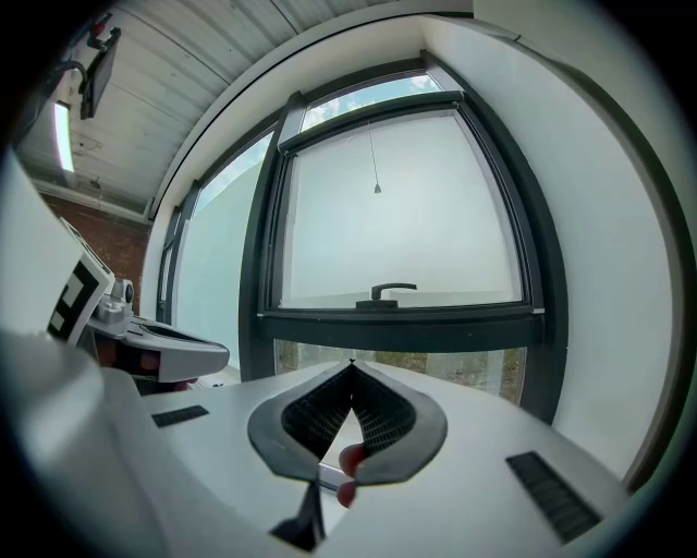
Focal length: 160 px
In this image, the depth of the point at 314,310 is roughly 0.485 metres.
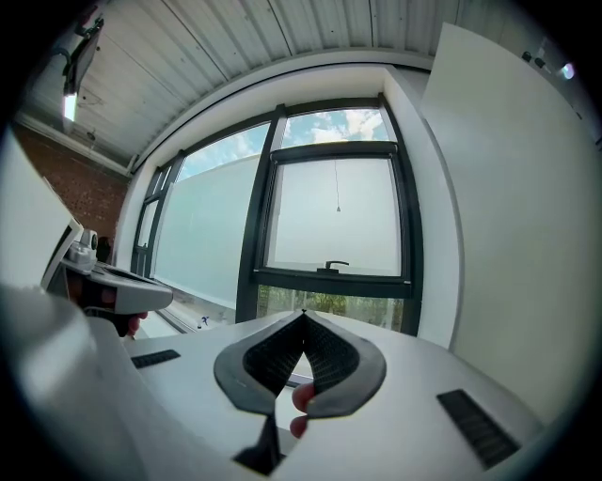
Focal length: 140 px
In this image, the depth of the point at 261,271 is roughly 0.792 metres.
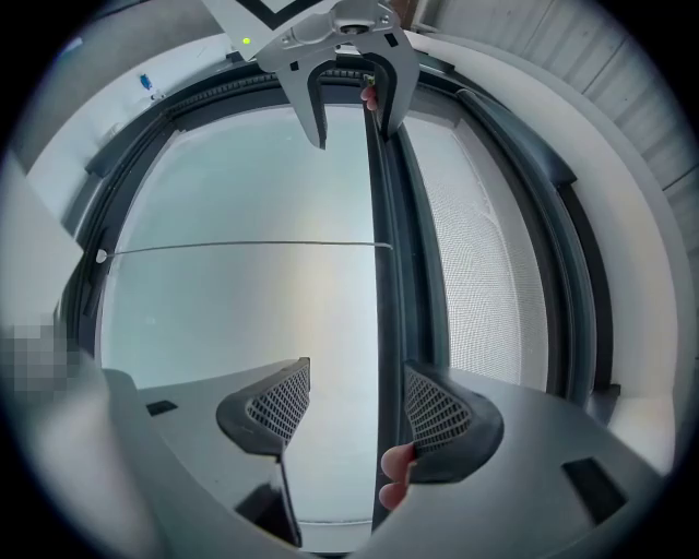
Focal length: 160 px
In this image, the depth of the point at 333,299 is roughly 0.170 metres.
